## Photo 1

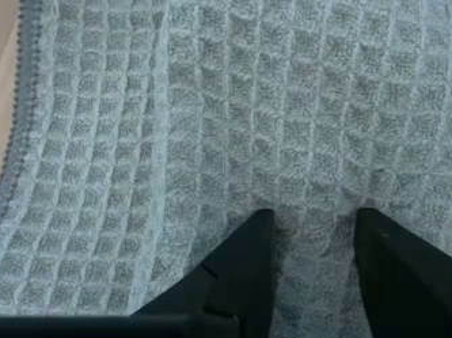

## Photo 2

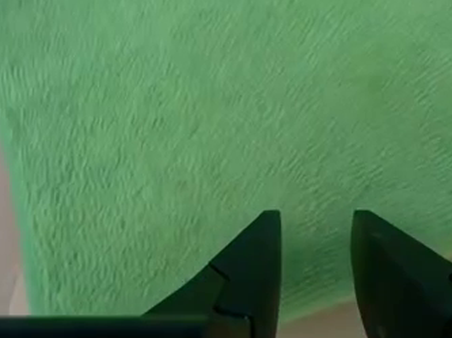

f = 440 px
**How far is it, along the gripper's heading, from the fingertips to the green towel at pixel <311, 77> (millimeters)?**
Along the gripper's pointing direction, the green towel at pixel <311, 77> lies ahead of the fingertips by 32 mm.

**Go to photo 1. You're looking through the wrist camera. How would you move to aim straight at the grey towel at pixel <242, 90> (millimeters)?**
The end effector points straight at the grey towel at pixel <242, 90> after shifting 18 mm left and 36 mm up.

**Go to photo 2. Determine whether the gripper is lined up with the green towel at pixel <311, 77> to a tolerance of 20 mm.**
No

